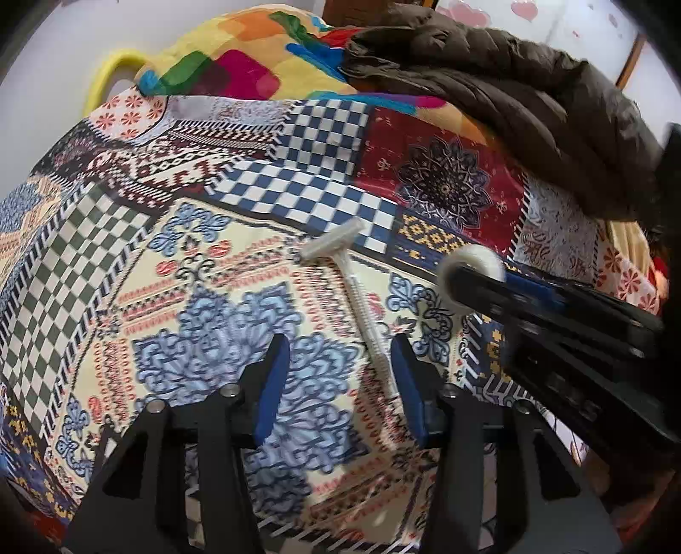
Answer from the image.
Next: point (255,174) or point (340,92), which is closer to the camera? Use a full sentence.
Comparing point (255,174) and point (340,92), the smaller distance from the camera belongs to point (255,174).
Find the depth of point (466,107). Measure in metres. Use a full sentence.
The image puts point (466,107) at a depth of 0.232 m.
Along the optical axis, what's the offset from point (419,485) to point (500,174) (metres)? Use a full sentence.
The distance from the camera to point (500,174) minus the distance to point (419,485) comes out to 0.141 m.
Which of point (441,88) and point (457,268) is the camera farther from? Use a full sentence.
Comparing point (457,268) and point (441,88), the more distant object is point (441,88).
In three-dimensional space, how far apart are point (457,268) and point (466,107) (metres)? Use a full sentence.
Going straight from point (457,268) to point (466,107) covers 0.232 m.
